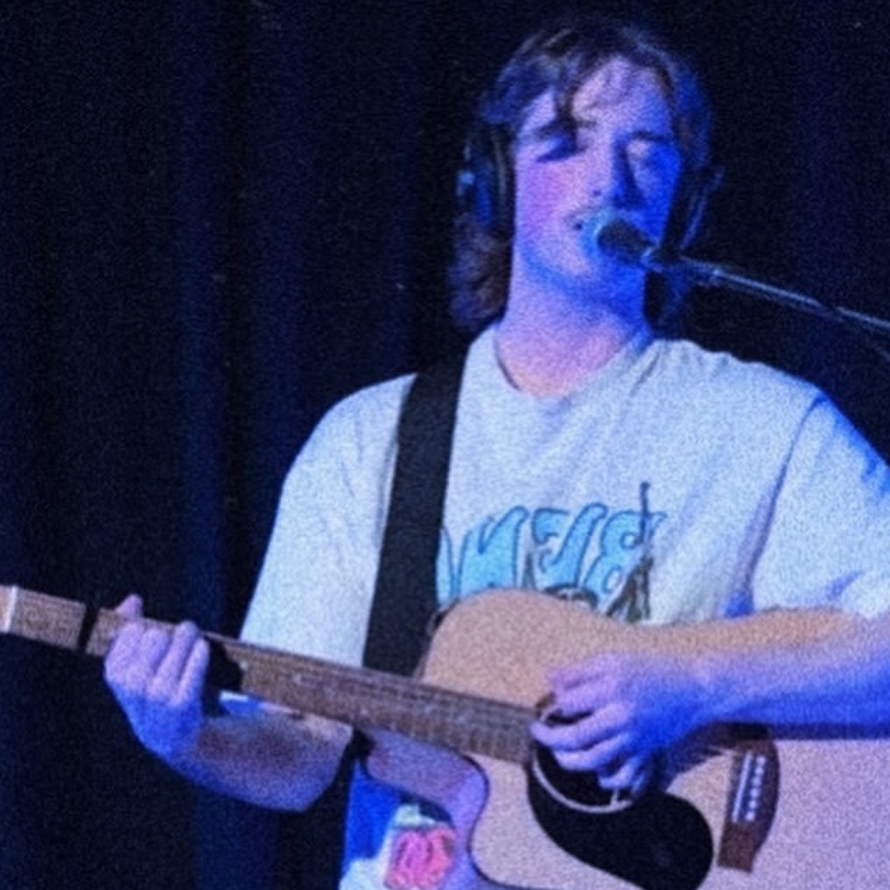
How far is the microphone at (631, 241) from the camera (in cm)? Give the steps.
Edge pixels: (588, 213), (666, 273)
True size parallel to the image plane ≈ 10.1 cm
Apparent size = sqrt((666 - 588)^2 + (273 - 213)^2) = 98 px
Focal length ≈ 5240 px
Distance from the camera = focal length * true size / apparent size = 5240 * 10.1 / 98 = 540.0 cm
